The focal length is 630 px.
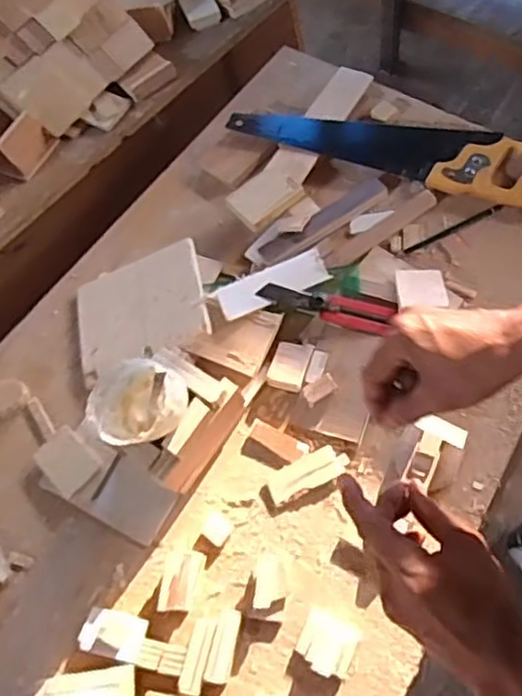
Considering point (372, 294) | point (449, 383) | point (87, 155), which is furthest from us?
point (87, 155)

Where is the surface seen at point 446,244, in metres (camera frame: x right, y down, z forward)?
(0.213, -0.120, 0.693)

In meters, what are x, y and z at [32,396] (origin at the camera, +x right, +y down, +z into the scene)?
(-0.219, 0.034, 0.730)

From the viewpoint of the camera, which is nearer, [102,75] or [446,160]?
[446,160]

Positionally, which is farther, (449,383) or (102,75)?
(102,75)

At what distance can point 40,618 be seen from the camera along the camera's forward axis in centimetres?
66.1

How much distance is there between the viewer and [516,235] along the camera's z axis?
26.77 inches

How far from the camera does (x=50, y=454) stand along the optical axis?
2.293 feet

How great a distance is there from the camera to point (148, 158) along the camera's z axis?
1.01 meters

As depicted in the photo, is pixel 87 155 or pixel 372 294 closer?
pixel 372 294

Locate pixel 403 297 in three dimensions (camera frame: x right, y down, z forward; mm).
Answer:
(153, -56, 657)

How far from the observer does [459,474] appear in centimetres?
61.4

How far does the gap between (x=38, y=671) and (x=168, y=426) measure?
22.5 centimetres

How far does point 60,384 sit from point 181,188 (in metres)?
0.26

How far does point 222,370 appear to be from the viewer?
68.2 centimetres

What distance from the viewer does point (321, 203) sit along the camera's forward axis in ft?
2.50

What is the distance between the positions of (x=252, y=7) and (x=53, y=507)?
2.229 ft

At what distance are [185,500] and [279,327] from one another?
0.587 ft

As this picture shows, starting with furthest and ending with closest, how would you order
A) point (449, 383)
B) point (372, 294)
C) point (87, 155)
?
point (87, 155), point (372, 294), point (449, 383)

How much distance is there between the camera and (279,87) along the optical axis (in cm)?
82.7

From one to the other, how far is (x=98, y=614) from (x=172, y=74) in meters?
0.61

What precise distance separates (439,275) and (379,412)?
250 millimetres

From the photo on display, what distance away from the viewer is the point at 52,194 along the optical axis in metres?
0.81
